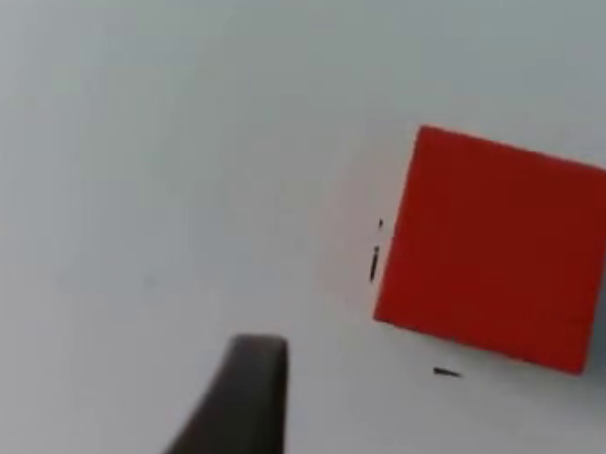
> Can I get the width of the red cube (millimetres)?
48
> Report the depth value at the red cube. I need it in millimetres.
258
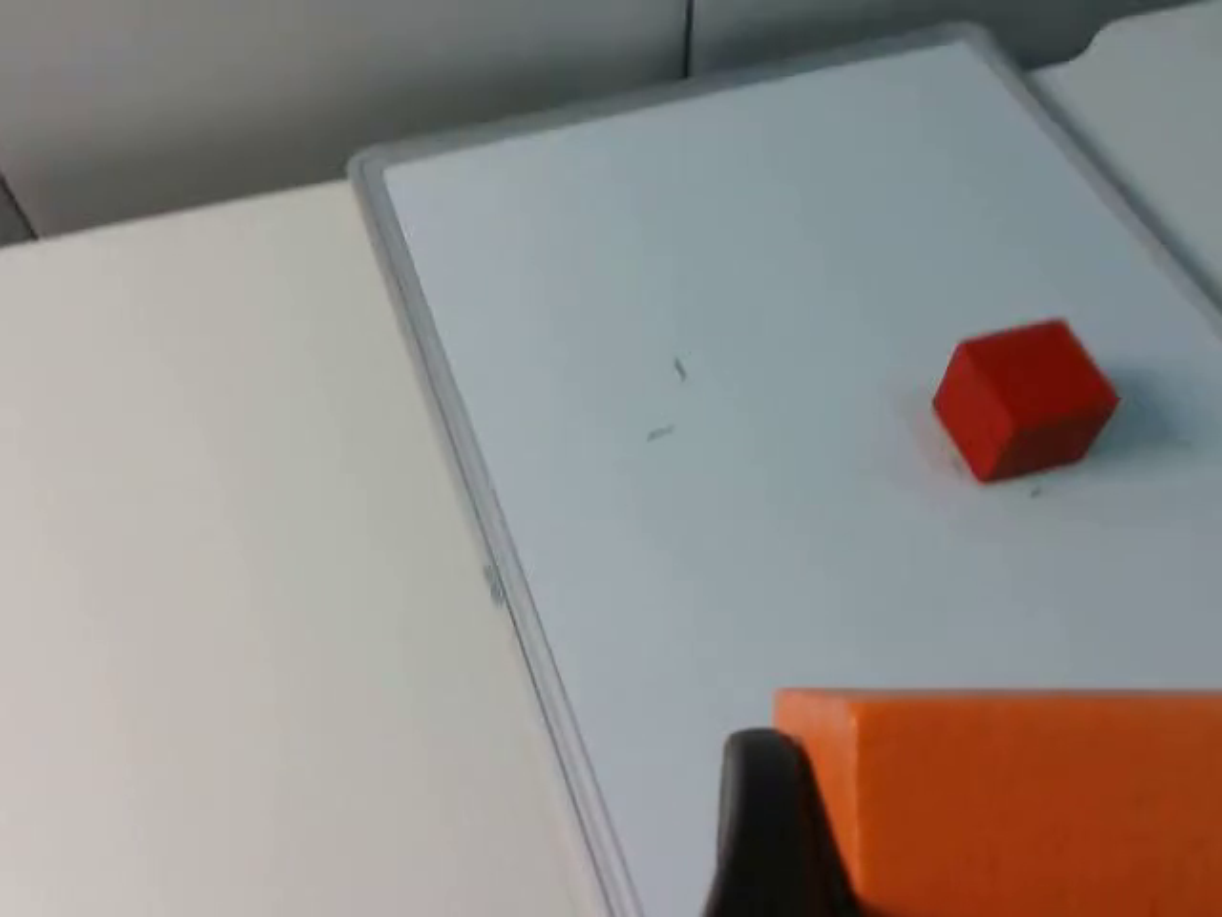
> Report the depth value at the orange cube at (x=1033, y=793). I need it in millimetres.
90
